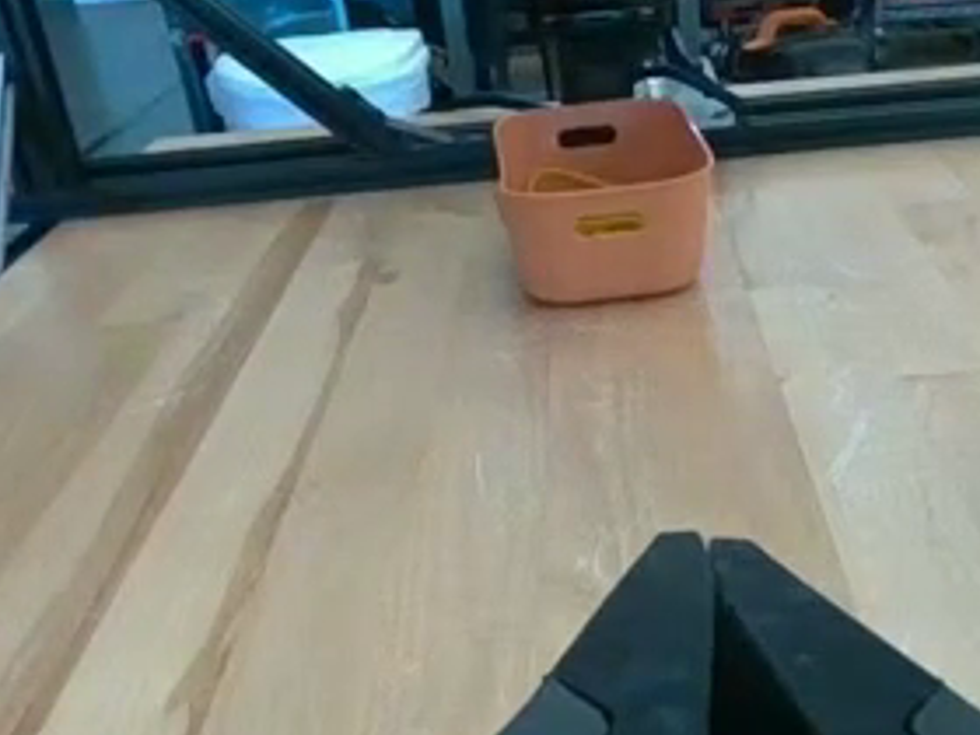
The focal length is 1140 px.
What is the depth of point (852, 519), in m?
0.374
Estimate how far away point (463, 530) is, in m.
0.387
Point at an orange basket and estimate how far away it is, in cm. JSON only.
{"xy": [621, 141], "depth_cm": 64.1}
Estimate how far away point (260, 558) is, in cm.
38.3
